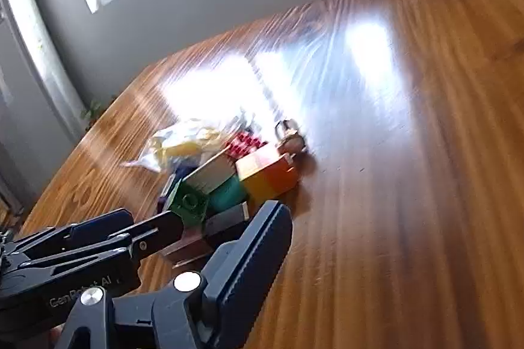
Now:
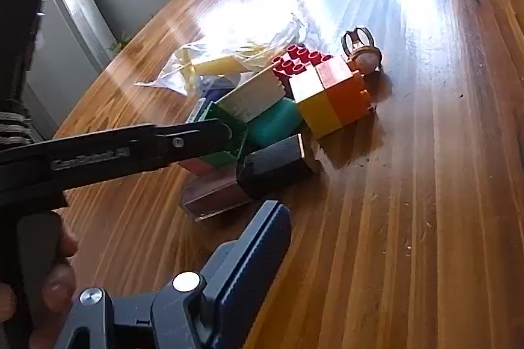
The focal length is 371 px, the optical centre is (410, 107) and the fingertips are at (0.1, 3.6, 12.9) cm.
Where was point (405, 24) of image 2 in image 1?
[328, 109]
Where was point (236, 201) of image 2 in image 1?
[203, 251]
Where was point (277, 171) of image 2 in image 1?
[230, 229]
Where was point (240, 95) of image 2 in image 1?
[201, 174]
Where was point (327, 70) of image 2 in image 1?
[263, 154]
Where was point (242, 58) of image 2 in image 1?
[201, 143]
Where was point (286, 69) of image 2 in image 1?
[235, 152]
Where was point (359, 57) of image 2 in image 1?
[288, 142]
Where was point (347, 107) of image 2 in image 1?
[279, 181]
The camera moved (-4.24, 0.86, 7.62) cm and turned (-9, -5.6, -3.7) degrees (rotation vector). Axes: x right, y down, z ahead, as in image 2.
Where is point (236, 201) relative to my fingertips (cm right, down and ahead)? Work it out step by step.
In image 1: (203, 251)
Lens distortion: too large to triangulate
Depth: about 19.5 cm
Right of the camera: about -10.2 cm
Down from the camera: about 5.5 cm
Offset = (right, down, depth) - fingertips = (-10.2, 5.5, 19.5) - (0.1, 3.6, 12.9) = (-10.3, 1.9, 6.6) cm
Would closing now pinch that exact spot? no
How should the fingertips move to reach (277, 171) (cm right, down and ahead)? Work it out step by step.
In image 1: (230, 229)
Lens distortion: too large to triangulate
Depth: about 19.2 cm
Right of the camera: about -7.3 cm
Down from the camera: about 3.5 cm
Offset = (right, down, depth) - fingertips = (-7.3, 3.5, 19.2) - (0.1, 3.6, 12.9) = (-7.4, -0.1, 6.3) cm
Would closing now pinch that exact spot? no
